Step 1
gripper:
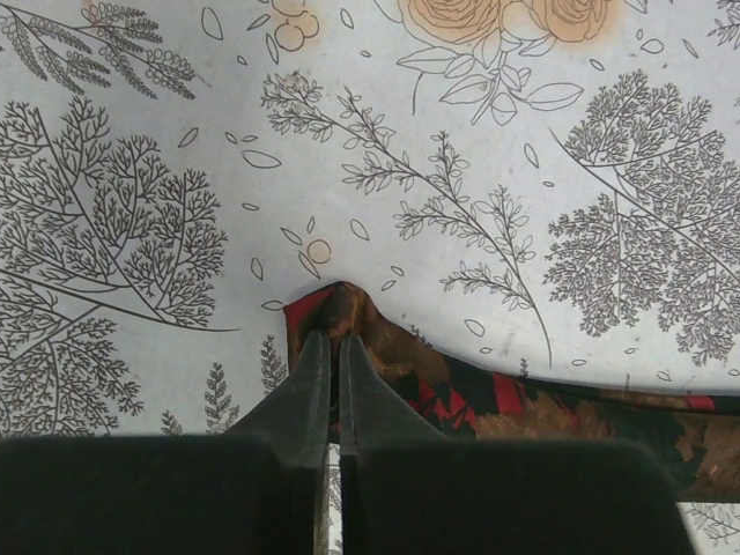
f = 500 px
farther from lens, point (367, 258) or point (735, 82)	Point (735, 82)
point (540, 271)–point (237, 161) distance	10.5 cm
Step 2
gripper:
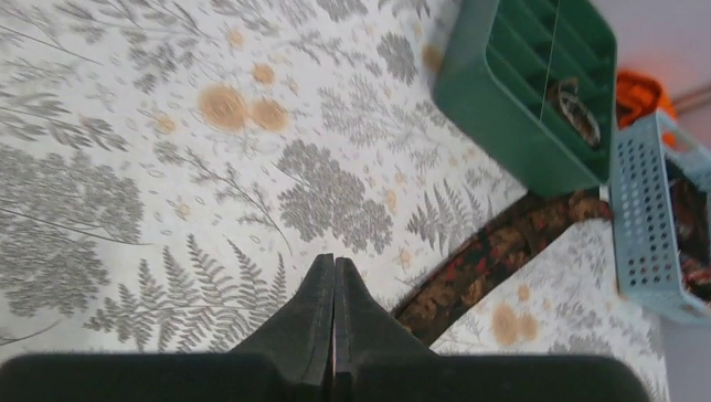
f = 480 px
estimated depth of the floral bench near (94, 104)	32.2 cm
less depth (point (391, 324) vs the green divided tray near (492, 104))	Point (391, 324)
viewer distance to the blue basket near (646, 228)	68.1 cm
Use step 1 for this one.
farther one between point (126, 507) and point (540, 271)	Point (540, 271)
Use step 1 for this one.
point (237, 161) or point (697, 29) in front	Point (237, 161)
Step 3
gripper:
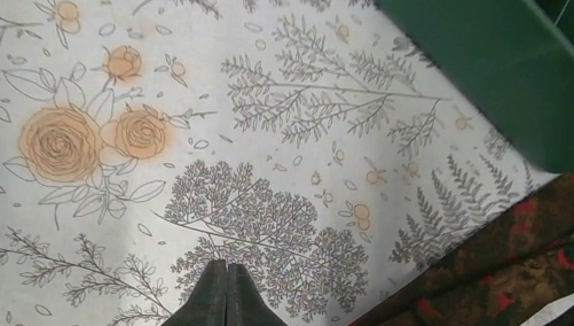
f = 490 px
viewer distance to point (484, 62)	33.3 cm
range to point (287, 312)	27.4 cm
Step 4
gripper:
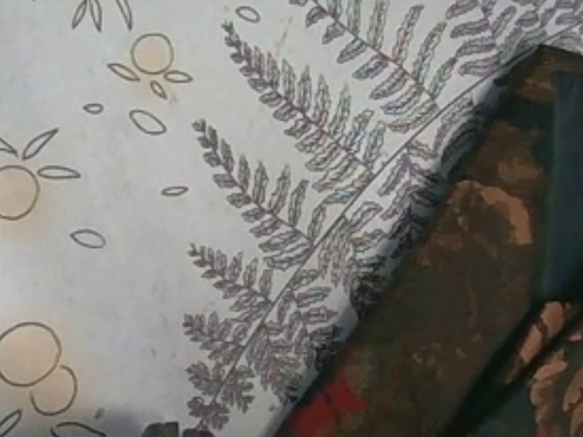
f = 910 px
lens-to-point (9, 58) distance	13.2 cm
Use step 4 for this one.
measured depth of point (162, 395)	14.9 cm
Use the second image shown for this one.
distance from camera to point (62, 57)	31.8 cm
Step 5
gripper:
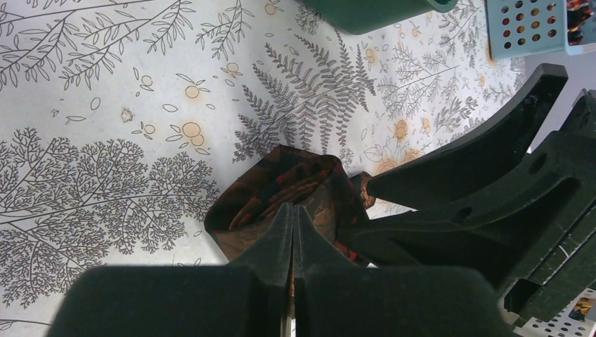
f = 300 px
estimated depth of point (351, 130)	27.2 cm
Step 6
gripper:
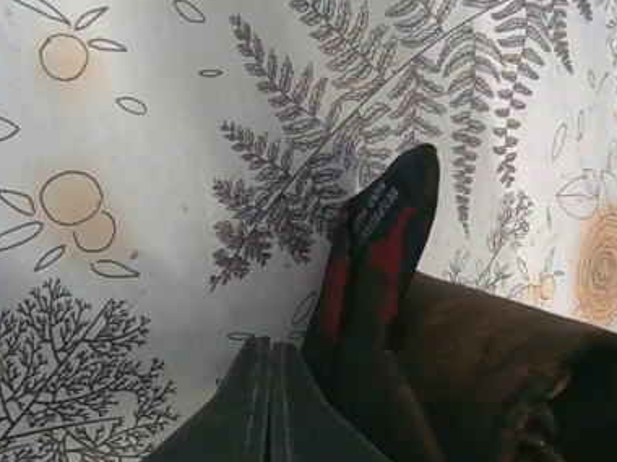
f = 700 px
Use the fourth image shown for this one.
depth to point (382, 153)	18.7 cm
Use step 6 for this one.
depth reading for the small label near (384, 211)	14.7 cm
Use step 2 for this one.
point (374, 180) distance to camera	45.8 cm
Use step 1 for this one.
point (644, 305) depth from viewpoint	18.4 cm
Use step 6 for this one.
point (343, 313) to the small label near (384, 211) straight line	2.3 cm
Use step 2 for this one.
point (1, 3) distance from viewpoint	30.4 cm
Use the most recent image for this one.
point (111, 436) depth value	13.1 cm
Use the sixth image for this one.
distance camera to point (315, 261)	16.1 cm
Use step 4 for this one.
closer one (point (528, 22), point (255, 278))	Point (255, 278)
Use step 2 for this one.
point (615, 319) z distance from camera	65.7 cm
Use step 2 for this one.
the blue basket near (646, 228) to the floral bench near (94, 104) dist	70.2 cm
